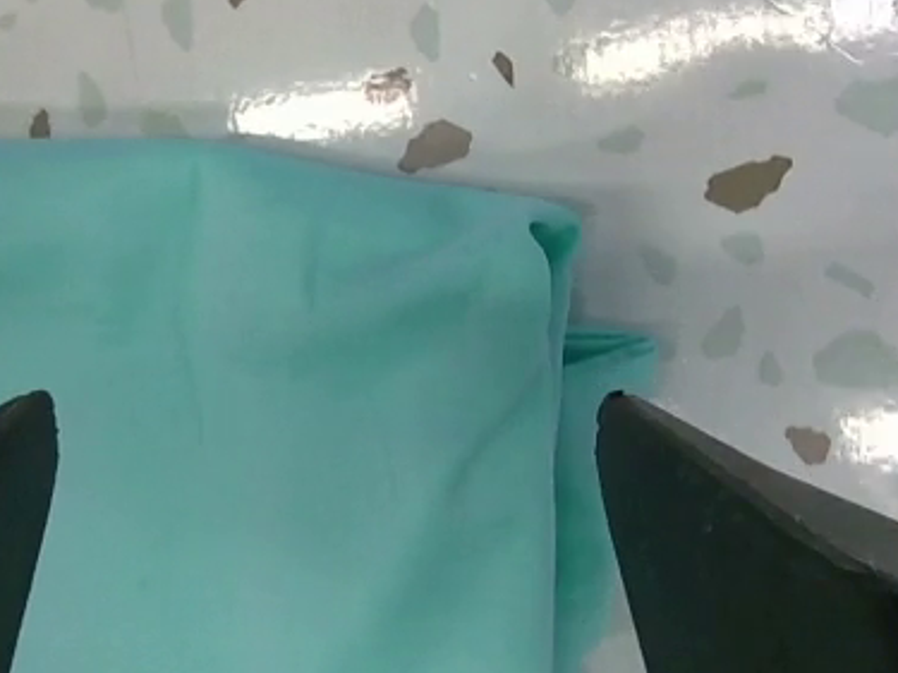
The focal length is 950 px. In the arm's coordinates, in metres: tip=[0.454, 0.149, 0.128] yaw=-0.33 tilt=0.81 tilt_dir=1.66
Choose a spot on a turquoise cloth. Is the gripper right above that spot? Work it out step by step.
Turquoise cloth: at (326, 568)
Where the gripper would land: (449, 344)
Gap right in the image ≈ -0.037 m
Gap up in the image ≈ -0.065 m
Image right, in the arm's axes = (cos(yaw), sin(yaw)) = (cos(-0.33), sin(-0.33)) = (0.946, -0.324)
Image up, in the arm's axes = (-sin(yaw), cos(yaw)) = (0.324, 0.946)
Move = gap right × image right + gap up × image up = -0.037 × (0.946, -0.324) + (-0.065) × (0.324, 0.946) = (-0.056, -0.050) m
New position = tip + move = (0.454, 0.149) + (-0.056, -0.050) = (0.398, 0.099) m
Distance to move = √((-0.056)² + (-0.050)²) = 0.075 m
Lined up (within 0.02 m)? 0.075 ≥ 0.02, so no
